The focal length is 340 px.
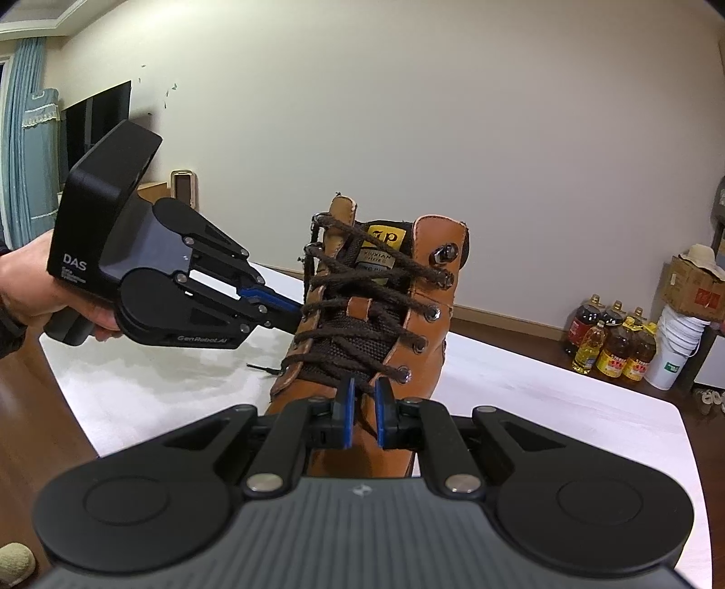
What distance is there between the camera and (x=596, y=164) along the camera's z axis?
4.119 feet

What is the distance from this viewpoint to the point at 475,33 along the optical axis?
1135 mm

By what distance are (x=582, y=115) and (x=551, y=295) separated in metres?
0.96

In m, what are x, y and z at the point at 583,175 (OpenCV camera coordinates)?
(1.077, -0.648, 1.302)

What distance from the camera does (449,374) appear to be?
364mm

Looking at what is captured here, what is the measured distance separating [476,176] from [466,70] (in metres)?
0.54

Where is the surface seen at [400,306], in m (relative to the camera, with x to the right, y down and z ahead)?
(0.021, -0.001, 0.195)

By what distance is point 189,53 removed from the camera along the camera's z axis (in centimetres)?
143.2

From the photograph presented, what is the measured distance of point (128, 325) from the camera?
16.3 centimetres

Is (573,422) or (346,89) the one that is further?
(346,89)

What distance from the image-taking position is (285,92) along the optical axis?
147.5 cm

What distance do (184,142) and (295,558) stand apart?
2.31 meters

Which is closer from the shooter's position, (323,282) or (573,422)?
(323,282)

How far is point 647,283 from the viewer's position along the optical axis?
4.537ft

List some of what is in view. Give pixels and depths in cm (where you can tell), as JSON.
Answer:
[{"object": "white table", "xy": [521, 394], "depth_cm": 33.8}, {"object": "white bucket", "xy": [675, 349]}, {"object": "cardboard box", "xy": [698, 290]}]

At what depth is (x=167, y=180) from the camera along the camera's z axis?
1.89 metres

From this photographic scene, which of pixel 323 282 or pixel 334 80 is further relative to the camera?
pixel 334 80

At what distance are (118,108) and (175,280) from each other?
95.29 inches
